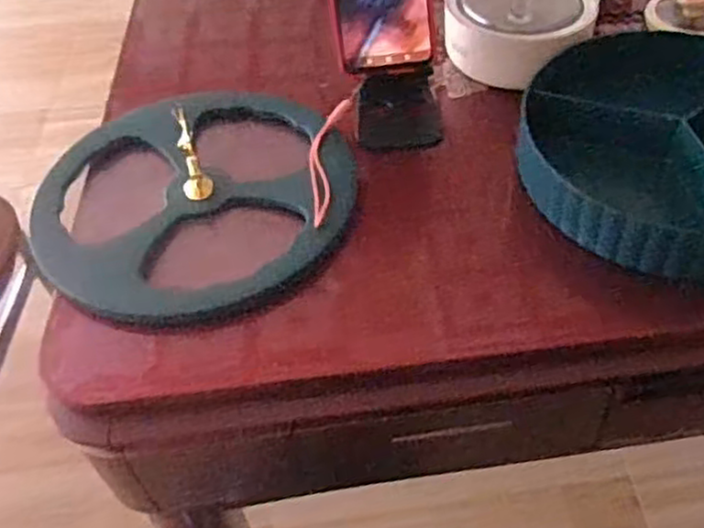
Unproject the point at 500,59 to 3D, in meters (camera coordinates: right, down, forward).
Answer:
(0.133, -0.185, 0.623)

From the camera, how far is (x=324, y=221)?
0.53 m

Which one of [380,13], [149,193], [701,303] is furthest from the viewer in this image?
[149,193]

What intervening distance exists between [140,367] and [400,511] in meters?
0.86

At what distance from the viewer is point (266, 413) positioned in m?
0.54

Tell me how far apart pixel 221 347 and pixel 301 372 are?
0.195 ft

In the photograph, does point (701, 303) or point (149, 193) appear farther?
point (149, 193)

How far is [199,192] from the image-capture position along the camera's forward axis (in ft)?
1.85

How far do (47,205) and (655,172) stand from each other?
448mm

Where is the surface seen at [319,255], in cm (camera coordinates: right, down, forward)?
(-2.2, -0.8, 52.5)

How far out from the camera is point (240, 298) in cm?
52.0

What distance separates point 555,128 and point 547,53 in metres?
0.13

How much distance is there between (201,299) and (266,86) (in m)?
0.20

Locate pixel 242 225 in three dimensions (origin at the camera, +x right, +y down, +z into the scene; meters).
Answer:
(-0.080, -0.030, 0.541)

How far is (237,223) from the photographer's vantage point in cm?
54.3

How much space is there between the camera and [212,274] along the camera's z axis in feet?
1.71

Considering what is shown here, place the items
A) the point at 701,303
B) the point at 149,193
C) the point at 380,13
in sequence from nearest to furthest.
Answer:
the point at 701,303 → the point at 380,13 → the point at 149,193

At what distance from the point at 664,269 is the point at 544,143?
0.407 feet

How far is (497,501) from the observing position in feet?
3.99

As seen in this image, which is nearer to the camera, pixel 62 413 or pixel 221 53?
pixel 62 413

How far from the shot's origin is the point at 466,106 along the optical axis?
62.7 centimetres

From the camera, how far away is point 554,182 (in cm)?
49.5

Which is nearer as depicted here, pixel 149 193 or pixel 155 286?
pixel 155 286
